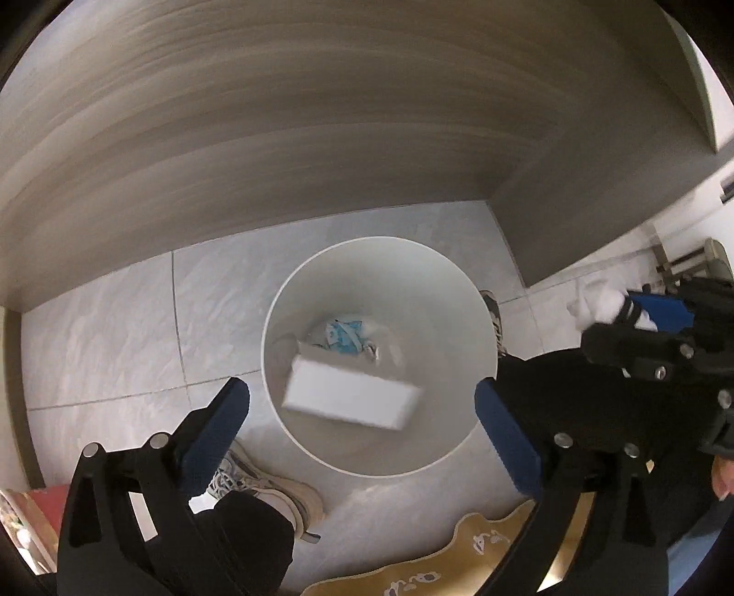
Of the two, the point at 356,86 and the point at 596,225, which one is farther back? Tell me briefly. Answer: The point at 596,225, I'd say.
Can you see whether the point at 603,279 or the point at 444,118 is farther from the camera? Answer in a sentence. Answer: The point at 603,279 is the farther one.
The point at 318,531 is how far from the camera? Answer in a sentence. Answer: That's 40.8 cm.
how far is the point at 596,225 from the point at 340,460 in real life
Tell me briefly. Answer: Around 57.3 cm, point to point.
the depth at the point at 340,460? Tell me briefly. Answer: Roughly 24.3 cm from the viewpoint.
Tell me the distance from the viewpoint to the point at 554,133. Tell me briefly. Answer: About 39.3 cm.
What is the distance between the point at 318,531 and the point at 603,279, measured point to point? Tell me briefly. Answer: Best guess: 110.9 cm.
